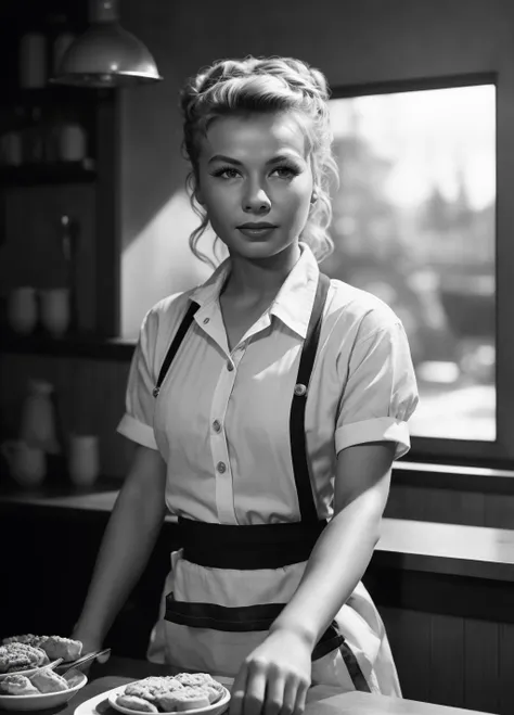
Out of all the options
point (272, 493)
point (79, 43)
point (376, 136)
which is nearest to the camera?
point (272, 493)

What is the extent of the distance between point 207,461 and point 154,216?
198cm

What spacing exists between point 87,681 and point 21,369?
8.17 ft

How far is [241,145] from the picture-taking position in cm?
171

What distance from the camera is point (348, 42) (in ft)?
10.7

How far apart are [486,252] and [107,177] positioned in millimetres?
1319

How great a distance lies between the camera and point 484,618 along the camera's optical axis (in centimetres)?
252

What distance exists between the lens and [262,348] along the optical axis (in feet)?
5.94

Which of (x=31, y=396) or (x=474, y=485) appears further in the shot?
(x=31, y=396)

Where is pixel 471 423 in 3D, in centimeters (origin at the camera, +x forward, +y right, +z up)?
(325, 67, -21)

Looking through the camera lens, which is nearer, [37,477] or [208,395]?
[208,395]

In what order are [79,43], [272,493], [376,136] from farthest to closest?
[376,136] → [79,43] → [272,493]

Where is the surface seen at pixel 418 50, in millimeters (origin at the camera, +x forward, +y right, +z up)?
(3141, 483, 921)

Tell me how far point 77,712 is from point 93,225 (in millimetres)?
2544

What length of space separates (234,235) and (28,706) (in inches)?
31.3

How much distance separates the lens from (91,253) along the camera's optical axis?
12.2 ft

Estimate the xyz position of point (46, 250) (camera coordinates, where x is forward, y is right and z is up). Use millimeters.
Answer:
(3852, -777, 395)

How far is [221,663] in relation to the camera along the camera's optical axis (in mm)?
1799

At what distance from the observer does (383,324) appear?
1.74 meters

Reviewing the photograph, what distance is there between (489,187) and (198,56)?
1082 millimetres

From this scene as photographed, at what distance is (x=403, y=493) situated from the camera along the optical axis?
10.3 feet

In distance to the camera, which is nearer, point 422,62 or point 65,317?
point 422,62

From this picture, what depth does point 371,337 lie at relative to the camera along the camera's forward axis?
67.9 inches
